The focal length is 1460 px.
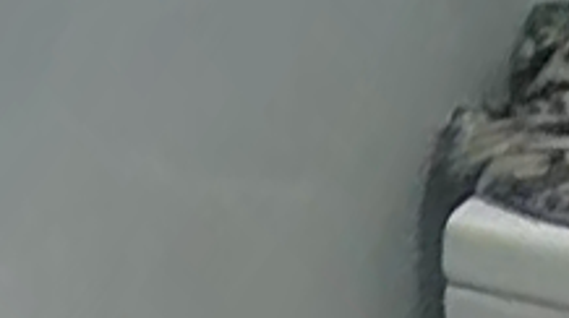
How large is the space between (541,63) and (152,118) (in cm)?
22.4

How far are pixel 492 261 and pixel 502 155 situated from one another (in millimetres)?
52

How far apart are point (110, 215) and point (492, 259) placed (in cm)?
29.0

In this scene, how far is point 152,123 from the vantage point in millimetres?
853

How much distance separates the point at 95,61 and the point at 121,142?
0.050 metres

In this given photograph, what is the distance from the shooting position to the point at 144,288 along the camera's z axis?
0.900m

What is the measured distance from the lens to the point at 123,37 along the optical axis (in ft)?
2.754

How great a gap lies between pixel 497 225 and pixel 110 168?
281 mm

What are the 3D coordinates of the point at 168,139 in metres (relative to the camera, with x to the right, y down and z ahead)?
(-0.066, -0.011, 0.851)

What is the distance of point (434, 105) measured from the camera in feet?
2.900

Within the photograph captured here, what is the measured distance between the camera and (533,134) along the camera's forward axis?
715 mm

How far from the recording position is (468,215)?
2.342ft

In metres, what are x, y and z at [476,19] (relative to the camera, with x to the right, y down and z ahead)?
(0.117, -0.085, 0.887)

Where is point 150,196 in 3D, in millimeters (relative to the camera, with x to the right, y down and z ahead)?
(-79, 23, 882)

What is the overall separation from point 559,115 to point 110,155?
0.280 metres

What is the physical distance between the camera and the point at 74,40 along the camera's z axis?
0.873 m

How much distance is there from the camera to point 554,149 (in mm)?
693

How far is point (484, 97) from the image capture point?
33.06 inches
